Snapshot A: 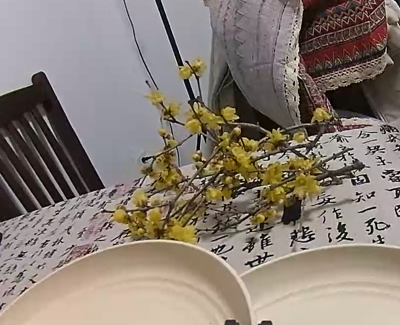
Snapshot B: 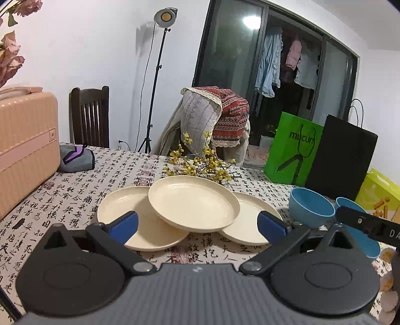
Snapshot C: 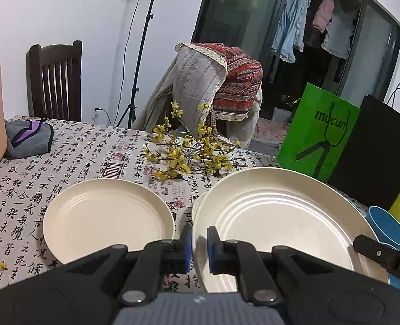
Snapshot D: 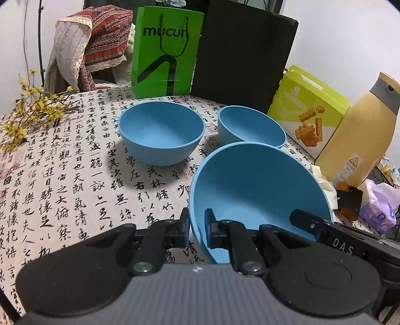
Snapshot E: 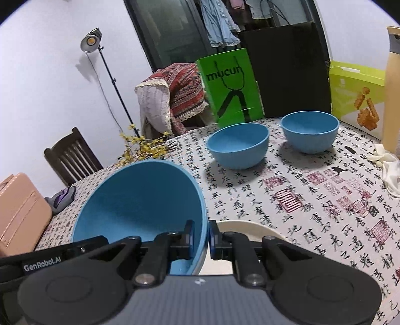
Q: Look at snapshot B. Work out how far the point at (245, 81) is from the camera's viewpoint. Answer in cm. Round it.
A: approximately 197 centimeters
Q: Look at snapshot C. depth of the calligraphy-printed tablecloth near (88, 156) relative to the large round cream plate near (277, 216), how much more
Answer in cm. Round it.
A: approximately 26 centimeters
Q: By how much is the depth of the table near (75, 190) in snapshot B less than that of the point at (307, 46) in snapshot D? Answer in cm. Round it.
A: 141 centimeters
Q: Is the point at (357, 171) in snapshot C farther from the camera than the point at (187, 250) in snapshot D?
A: yes
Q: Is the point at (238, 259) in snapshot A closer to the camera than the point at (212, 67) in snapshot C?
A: yes
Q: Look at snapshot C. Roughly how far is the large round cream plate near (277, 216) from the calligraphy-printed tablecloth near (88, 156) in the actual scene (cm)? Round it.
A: approximately 43 centimeters
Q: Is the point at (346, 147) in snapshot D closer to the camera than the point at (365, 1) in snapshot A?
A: yes
